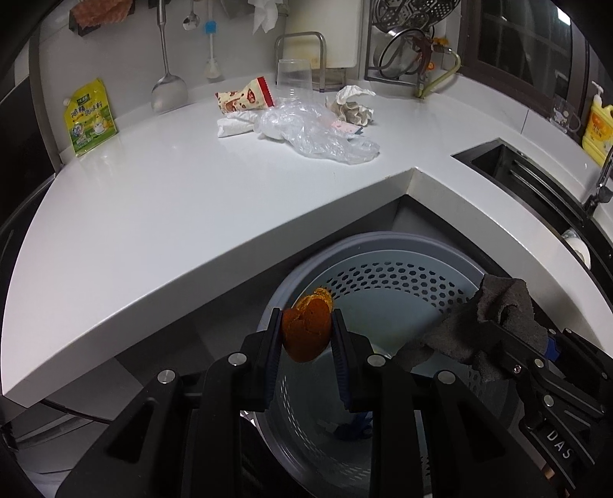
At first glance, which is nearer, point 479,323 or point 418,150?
point 479,323

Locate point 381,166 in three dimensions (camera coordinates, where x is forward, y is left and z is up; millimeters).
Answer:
(210, -74, 88)

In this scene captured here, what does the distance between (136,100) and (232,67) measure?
0.278 meters

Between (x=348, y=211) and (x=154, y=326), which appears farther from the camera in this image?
(x=348, y=211)

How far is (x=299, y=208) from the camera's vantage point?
0.530 feet

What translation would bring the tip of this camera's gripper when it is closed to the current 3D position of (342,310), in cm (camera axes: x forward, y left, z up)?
(17.5, -4.9, -3.7)

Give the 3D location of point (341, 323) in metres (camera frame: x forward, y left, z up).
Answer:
(0.106, -0.016, -0.031)

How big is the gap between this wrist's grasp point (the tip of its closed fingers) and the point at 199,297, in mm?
72

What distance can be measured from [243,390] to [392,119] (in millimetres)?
426

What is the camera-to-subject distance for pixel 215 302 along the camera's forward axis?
0.167 meters

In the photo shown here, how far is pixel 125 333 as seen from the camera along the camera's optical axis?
113 mm

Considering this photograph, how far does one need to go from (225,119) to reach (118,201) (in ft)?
0.529

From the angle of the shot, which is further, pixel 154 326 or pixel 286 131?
pixel 286 131

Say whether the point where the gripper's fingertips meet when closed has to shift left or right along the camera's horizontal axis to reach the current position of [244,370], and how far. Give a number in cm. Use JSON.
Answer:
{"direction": "left", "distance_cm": 2.1}

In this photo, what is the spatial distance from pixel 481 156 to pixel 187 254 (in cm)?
43.0

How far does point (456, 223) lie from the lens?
0.207 m

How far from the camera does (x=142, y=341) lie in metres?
0.135

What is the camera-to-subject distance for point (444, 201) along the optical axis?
20.8cm

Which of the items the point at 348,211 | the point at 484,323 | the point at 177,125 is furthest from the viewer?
the point at 177,125

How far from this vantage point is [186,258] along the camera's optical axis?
0.130 meters

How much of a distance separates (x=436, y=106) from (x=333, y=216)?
2.198 ft

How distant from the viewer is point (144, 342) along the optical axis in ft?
0.449

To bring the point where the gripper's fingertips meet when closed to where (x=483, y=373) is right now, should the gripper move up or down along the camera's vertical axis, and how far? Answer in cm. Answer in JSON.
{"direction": "down", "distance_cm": 3.4}

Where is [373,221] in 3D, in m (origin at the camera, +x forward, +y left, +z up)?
(0.257, -0.076, 0.039)

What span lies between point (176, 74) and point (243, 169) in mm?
516

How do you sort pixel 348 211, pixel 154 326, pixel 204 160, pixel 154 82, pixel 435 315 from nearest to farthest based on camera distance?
pixel 154 326
pixel 348 211
pixel 204 160
pixel 435 315
pixel 154 82

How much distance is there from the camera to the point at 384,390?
0.063 meters
